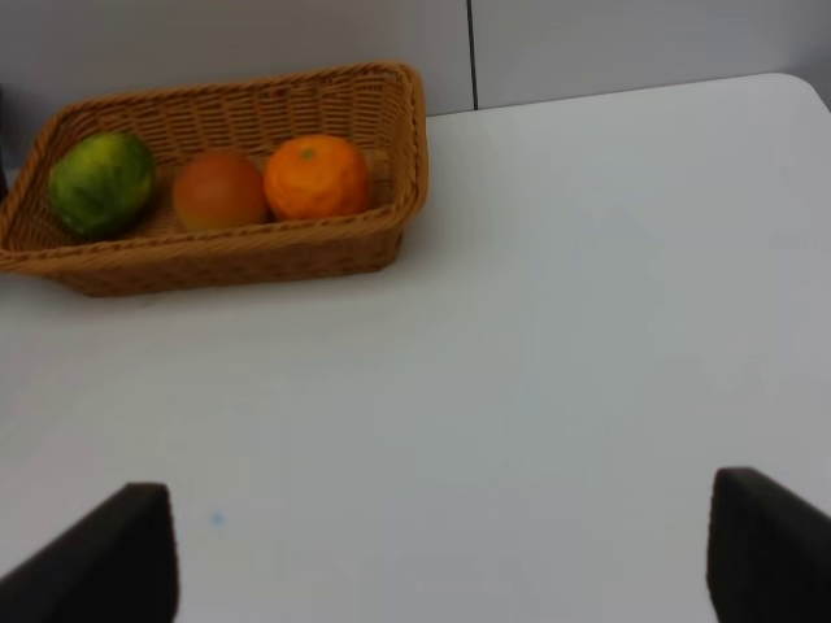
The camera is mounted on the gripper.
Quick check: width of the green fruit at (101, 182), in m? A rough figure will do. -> My estimate is 0.08 meters.
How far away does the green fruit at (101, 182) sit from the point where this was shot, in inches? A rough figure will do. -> Its depth is about 23 inches.
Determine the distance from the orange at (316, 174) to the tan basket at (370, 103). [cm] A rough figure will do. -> Around 13 centimeters.
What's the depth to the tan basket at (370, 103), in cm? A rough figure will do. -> The camera is 65 centimeters from the tan basket at (370, 103).
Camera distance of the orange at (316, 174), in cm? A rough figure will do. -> 55 centimeters, roughly.
